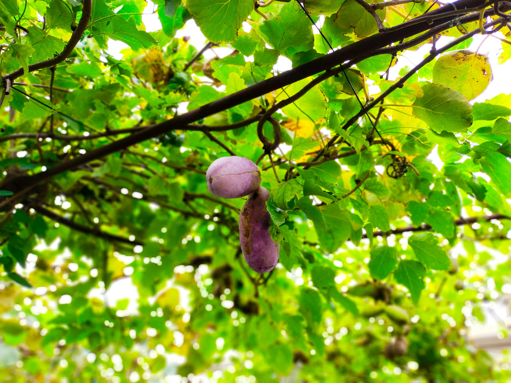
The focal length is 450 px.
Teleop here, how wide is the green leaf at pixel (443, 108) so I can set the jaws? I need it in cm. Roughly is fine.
5 centimetres.

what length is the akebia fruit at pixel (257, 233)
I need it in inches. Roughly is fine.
3 inches.

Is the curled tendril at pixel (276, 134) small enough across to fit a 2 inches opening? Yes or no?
Yes.

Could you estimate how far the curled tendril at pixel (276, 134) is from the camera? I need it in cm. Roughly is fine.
58 centimetres.

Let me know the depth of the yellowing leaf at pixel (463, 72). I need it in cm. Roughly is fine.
56 centimetres.

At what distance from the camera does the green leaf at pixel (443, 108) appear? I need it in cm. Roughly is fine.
53 centimetres.

